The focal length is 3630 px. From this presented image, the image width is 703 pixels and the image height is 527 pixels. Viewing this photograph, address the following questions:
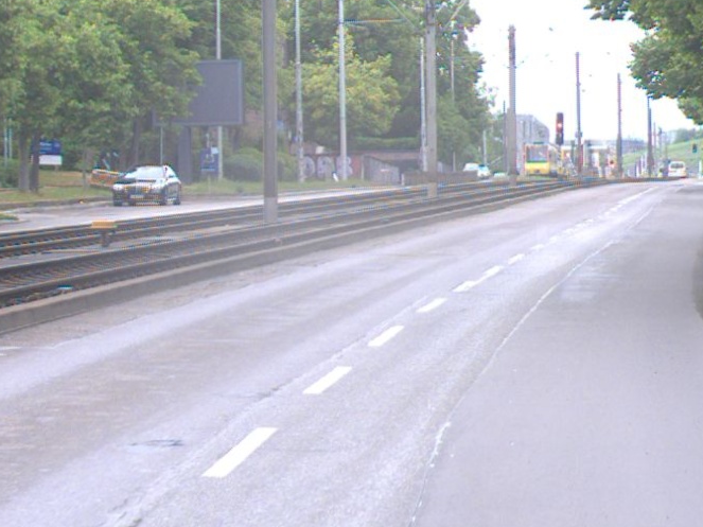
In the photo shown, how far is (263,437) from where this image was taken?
1971 centimetres

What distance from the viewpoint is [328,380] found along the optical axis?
2468cm

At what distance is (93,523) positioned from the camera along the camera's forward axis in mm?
15435

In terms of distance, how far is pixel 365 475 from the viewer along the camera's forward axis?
17.5 m

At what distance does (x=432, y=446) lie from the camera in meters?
19.1
